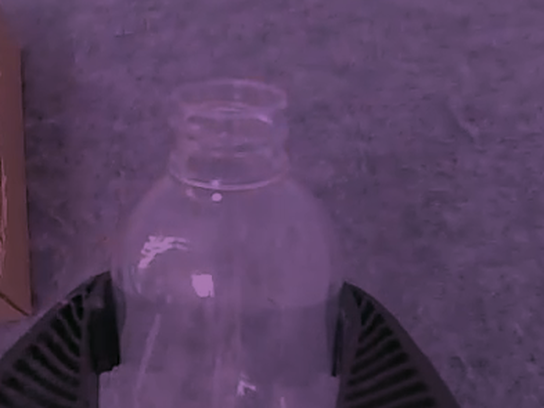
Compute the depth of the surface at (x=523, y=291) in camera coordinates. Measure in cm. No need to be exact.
29
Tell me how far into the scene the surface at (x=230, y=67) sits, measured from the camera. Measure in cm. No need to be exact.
33
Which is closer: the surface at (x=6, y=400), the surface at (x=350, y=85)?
surface at (x=6, y=400)
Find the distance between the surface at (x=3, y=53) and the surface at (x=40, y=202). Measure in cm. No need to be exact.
7
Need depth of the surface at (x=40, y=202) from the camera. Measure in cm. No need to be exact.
30
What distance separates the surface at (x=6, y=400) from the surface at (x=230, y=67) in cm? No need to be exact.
26
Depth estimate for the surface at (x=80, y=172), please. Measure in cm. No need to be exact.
30
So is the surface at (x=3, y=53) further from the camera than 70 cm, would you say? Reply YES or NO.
NO.
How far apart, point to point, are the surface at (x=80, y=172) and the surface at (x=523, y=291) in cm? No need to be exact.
21
